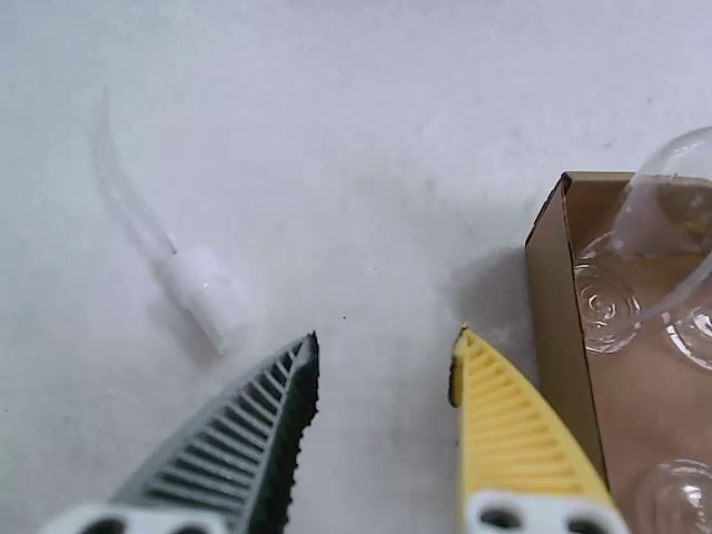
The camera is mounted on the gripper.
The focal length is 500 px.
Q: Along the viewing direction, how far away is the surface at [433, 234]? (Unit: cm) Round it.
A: roughly 21 centimeters
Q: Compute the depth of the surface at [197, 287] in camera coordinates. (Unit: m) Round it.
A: roughly 0.20 meters
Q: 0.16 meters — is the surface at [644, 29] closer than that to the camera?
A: no
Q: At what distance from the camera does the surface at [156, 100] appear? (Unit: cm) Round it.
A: roughly 24 centimeters
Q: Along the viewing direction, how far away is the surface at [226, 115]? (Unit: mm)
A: roughly 234 millimeters
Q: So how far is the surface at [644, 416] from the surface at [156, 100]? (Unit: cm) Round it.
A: roughly 24 centimeters
